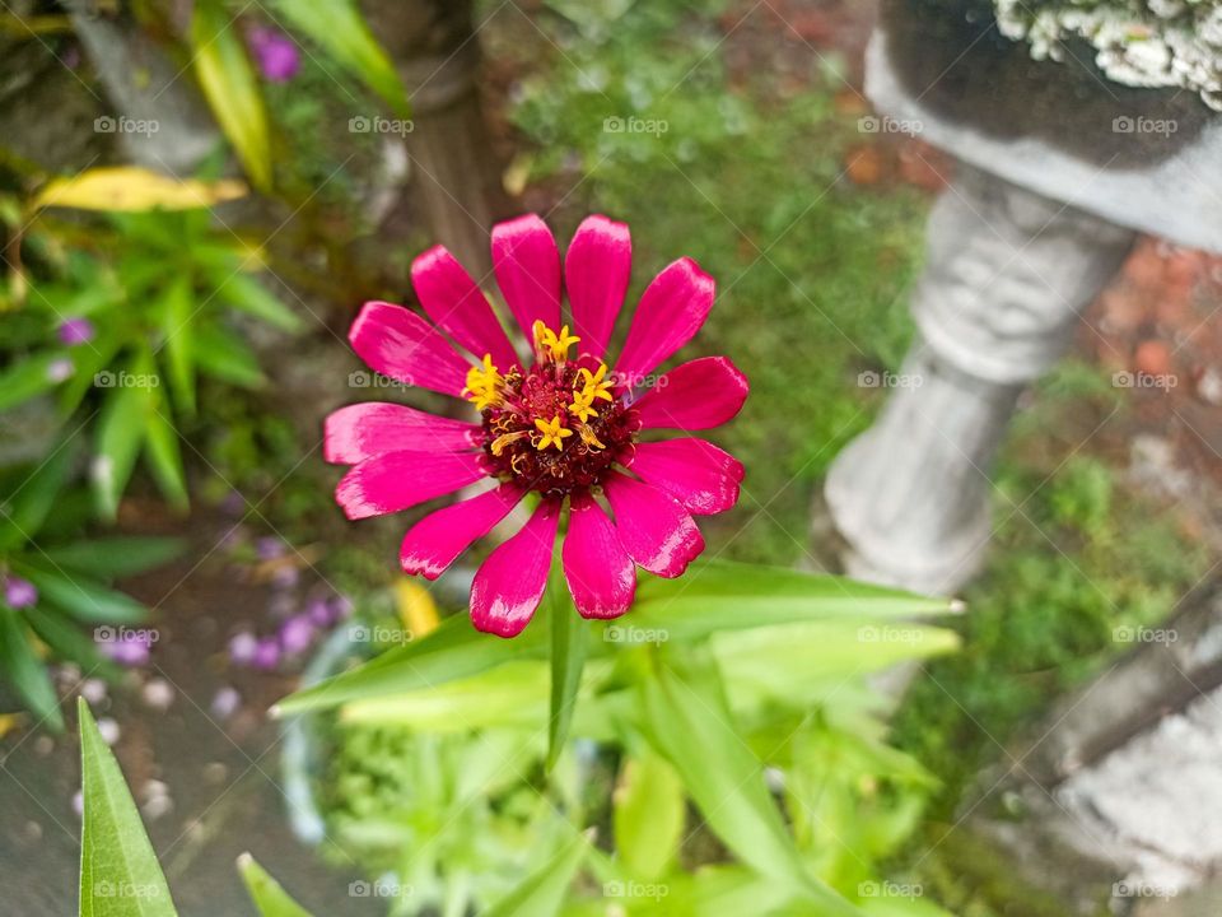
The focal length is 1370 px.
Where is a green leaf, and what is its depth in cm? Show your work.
Pixel: (759, 601)
Edges: (614, 624), (945, 599)
Size in pixels = √((945 - 614)² + (624 - 599)²) = 332 px
Real size ≈ 4.7 cm
Distance = focal length · real size / size in pixels = 1370 · 4.7 / 332 = 19.4 cm
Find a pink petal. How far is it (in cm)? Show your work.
Pixel: (391, 432)
Edges: (323, 433), (479, 431)
Size in pixels = √((479 - 323)² + (433 - 431)²) = 156 px
Real size ≈ 2.2 cm
Distance = focal length · real size / size in pixels = 1370 · 2.2 / 156 = 19.3 cm
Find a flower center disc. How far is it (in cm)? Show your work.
Pixel: (553, 418)
Edges: (479, 366), (614, 464)
Size in pixels = √((614 - 479)² + (464 - 366)²) = 167 px
Real size ≈ 2.5 cm
Distance = focal length · real size / size in pixels = 1370 · 2.5 / 167 = 20.5 cm
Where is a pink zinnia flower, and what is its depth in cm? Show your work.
Pixel: (546, 420)
Edges: (329, 417), (726, 420)
Size in pixels = √((726 - 329)² + (420 - 417)²) = 397 px
Real size ≈ 5.6 cm
Distance = focal length · real size / size in pixels = 1370 · 5.6 / 397 = 19.3 cm
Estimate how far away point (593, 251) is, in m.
0.19
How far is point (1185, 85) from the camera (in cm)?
17.1
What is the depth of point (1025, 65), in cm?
18.2
